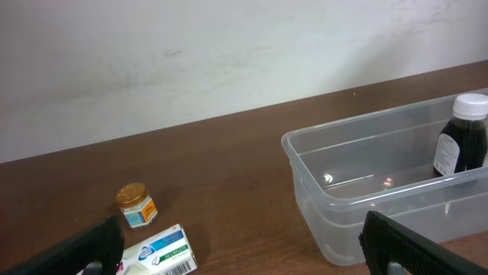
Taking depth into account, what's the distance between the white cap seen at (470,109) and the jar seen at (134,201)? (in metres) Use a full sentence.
distance from the white cap seen at (470,109) to the jar seen at (134,201) is roughly 0.406 m
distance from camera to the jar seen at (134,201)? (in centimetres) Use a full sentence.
The range from the camera to the jar seen at (134,201) is 31.3 cm.
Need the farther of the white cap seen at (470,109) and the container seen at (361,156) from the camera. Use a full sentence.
Comparing how far the white cap seen at (470,109) and the container seen at (361,156) are from the camera, the farther is the container.
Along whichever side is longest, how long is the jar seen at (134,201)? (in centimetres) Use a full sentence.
The length of the jar seen at (134,201) is about 5.8 cm.
